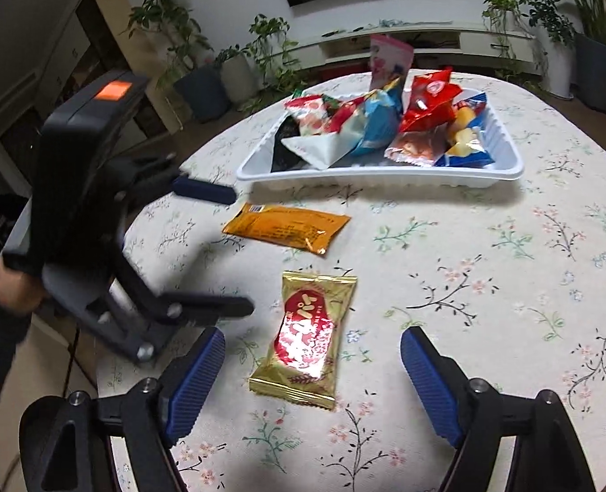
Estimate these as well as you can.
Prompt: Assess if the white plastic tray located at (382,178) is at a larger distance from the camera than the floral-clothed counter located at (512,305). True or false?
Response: True.

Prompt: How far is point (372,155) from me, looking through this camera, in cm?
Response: ~26.8 cm.

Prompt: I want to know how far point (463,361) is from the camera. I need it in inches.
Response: ~4.9 in.

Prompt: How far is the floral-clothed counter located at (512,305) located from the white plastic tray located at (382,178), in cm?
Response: ~14.4 cm.

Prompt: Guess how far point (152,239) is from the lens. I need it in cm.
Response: ~31.7 cm.

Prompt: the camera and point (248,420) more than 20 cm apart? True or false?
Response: False.

